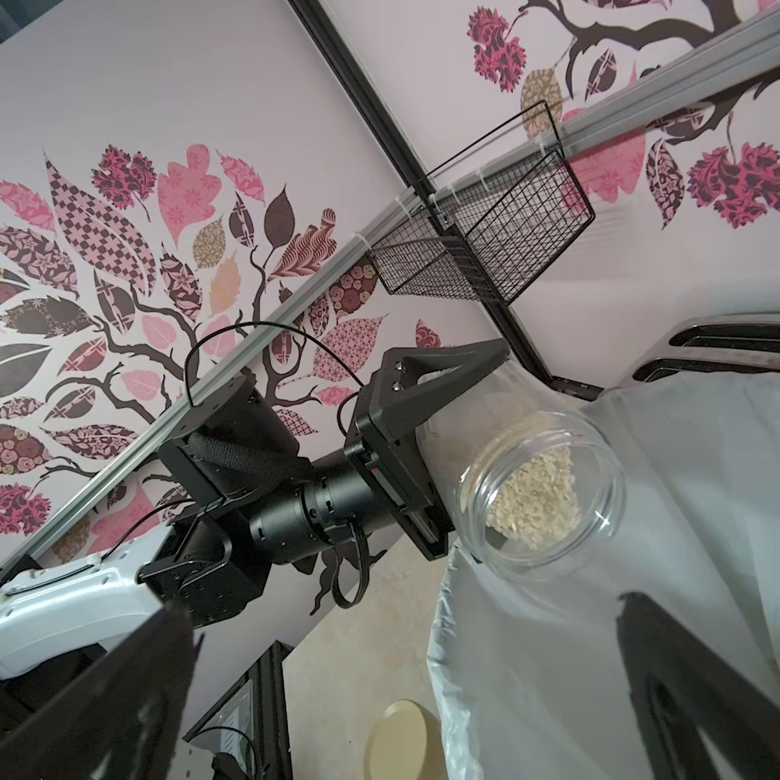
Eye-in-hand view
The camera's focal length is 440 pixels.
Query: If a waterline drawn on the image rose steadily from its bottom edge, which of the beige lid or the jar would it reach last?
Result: The jar.
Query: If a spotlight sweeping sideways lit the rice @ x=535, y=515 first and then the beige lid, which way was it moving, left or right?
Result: Left.
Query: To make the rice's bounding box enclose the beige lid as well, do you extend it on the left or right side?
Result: Left.
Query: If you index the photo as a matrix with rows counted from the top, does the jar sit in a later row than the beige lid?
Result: No.
